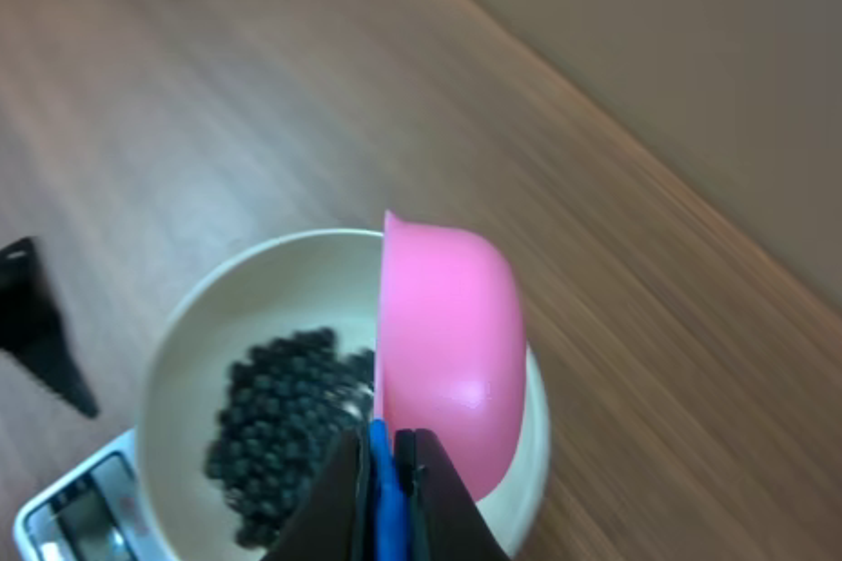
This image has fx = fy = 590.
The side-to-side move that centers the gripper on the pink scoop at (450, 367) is 1.2 cm right.
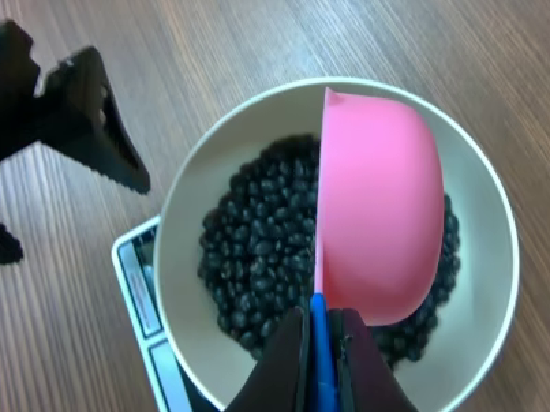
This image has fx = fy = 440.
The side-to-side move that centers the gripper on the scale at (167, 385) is 10.2 cm left.
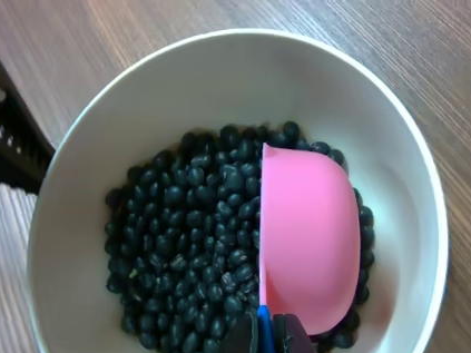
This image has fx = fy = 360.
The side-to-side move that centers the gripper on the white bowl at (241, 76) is 1.4 cm left.
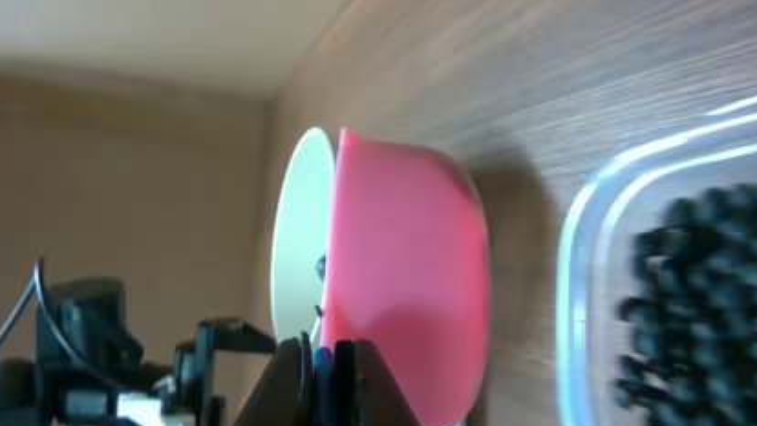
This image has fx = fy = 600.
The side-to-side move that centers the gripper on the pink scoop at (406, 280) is 1.5 cm right.
